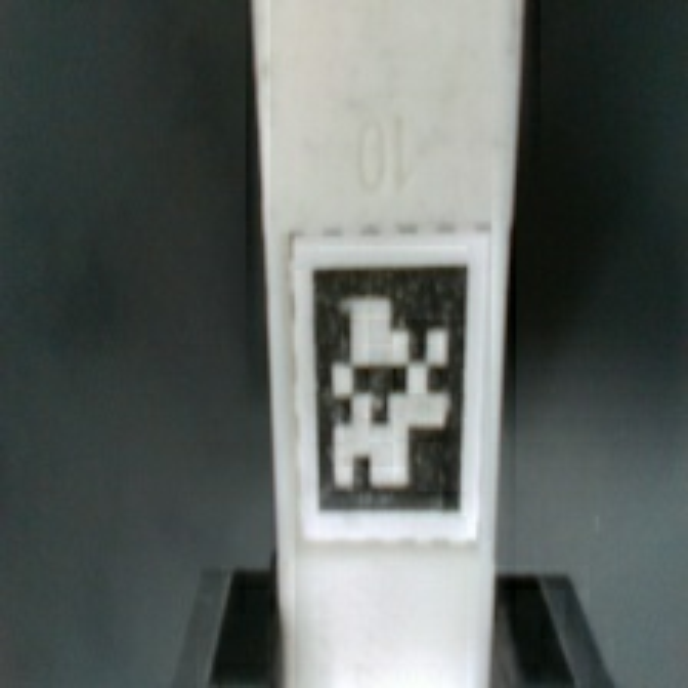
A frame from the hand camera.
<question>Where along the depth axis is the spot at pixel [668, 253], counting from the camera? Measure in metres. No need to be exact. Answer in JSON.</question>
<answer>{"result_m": 0.11}</answer>
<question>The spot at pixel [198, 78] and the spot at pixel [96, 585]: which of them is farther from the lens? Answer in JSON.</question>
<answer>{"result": "spot at pixel [96, 585]"}</answer>
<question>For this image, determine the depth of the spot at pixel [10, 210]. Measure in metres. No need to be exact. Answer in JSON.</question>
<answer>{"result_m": 0.11}</answer>
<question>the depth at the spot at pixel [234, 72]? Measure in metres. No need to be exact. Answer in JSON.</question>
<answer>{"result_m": 0.10}</answer>
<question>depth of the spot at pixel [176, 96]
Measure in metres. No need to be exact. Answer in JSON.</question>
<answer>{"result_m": 0.10}</answer>
